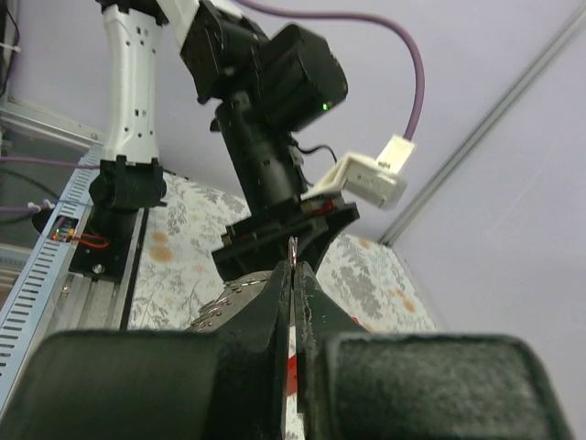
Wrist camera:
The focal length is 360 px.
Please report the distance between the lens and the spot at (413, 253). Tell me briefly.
The spot at (413, 253) is at a depth of 105 centimeters.

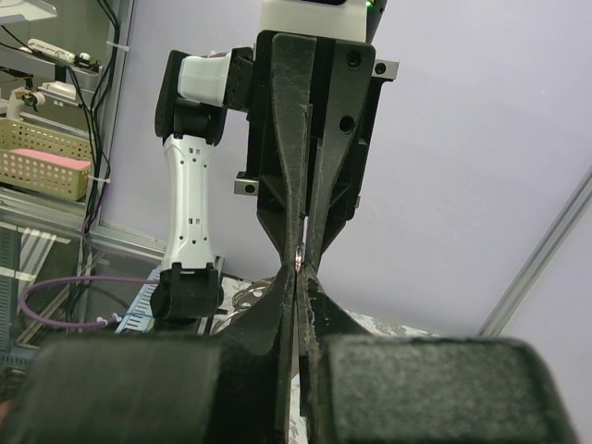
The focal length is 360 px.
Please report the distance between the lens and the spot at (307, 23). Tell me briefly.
The spot at (307, 23) is at a depth of 19 centimeters.

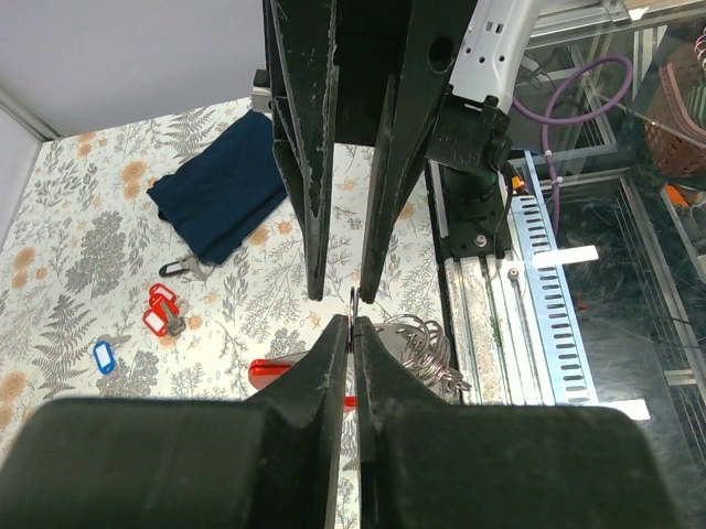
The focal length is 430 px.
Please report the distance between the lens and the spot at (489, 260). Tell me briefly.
The spot at (489, 260) is at a depth of 51 centimeters.

